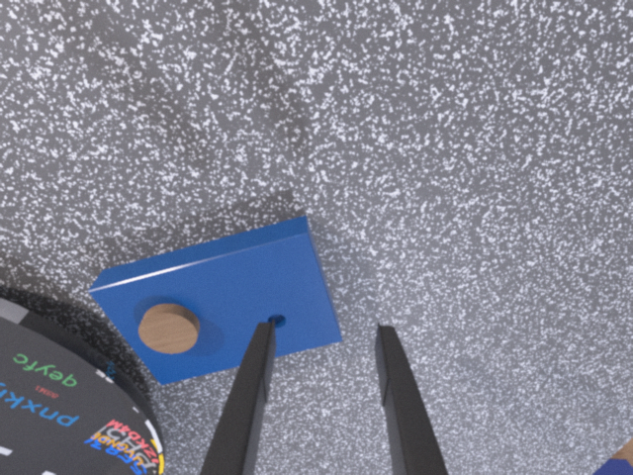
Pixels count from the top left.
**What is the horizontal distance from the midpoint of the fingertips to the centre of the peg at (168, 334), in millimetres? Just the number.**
74

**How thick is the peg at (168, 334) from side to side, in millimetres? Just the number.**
26

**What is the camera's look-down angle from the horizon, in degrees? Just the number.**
59

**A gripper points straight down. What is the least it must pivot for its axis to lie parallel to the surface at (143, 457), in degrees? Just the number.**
63

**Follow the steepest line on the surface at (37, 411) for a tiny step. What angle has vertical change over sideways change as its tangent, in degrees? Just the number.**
0

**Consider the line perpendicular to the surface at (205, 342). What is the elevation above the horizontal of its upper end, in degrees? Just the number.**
90

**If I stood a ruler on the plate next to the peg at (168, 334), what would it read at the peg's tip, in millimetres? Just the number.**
6

